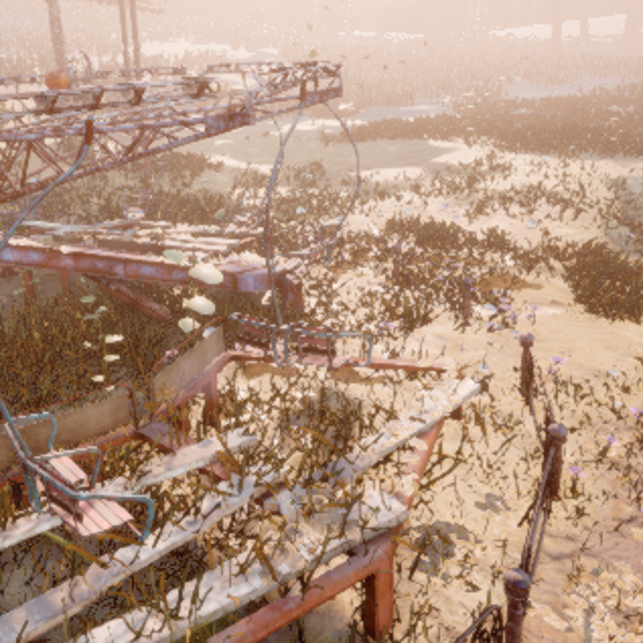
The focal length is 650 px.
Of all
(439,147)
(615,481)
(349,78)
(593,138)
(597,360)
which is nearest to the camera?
(615,481)

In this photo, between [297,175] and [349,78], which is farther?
[349,78]

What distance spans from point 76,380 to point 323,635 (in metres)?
4.55

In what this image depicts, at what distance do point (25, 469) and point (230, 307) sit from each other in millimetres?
6109

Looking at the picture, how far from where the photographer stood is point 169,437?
6.21 m

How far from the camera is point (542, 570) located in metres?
5.98

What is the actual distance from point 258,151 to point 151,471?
64.7 ft

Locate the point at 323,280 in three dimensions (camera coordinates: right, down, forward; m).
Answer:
(-0.02, -0.82, 12.31)

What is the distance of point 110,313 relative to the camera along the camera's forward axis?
10.5m

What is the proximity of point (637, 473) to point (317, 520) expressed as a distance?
3443mm

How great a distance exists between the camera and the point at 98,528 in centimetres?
425

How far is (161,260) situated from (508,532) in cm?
599

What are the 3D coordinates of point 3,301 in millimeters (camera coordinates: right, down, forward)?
(-6748, -412, 12985)

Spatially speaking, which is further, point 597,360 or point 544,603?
point 597,360

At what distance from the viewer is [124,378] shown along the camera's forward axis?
881cm

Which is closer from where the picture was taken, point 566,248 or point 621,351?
point 621,351

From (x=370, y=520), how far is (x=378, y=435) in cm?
121

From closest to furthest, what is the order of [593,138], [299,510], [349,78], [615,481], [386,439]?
[299,510] < [386,439] < [615,481] < [593,138] < [349,78]

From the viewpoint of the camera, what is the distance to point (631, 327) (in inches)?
410

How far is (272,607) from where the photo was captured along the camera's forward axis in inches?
182

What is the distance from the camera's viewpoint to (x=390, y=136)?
961 inches

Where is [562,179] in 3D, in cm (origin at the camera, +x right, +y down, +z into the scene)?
(601, -374, 1733)

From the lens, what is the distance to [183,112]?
7.07 metres
